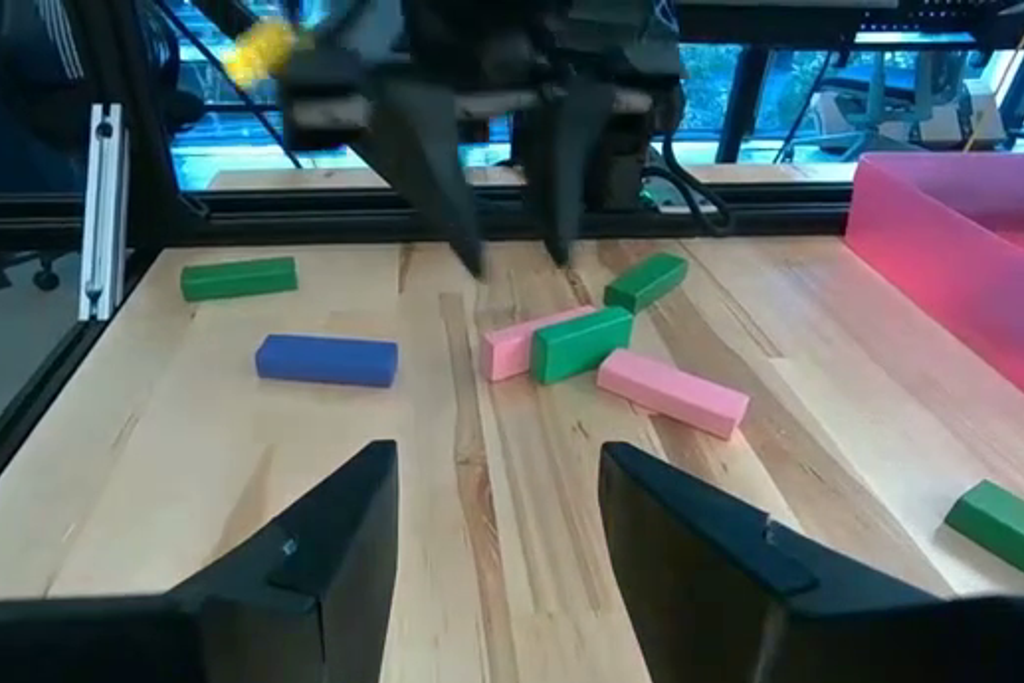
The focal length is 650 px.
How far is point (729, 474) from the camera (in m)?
0.301
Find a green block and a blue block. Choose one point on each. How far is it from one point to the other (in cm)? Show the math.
Green block: at (575, 343), depth: about 35.3 cm
Blue block: at (355, 363), depth: about 35.0 cm
Offset in the image plane: about 12.0 cm
Depth offset = 35.3 - 35.0 = 0.3 cm
Total distance = sqrt(offset in the image plane^2 + depth offset^2) = sqrt(12.0^2 + 0.3^2) = 12.0 cm
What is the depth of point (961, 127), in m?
3.167
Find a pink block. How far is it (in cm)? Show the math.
Location: (664, 389)
Edges: (603, 366), (739, 418)
Apparent size = sqrt((739 - 603)^2 + (418 - 366)^2) = 146 px
True size: about 7.2 cm
Distance from the camera = focal length * true size / apparent size = 650 * 7.2 / 146 = 32.1 cm
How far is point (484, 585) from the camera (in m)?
0.250
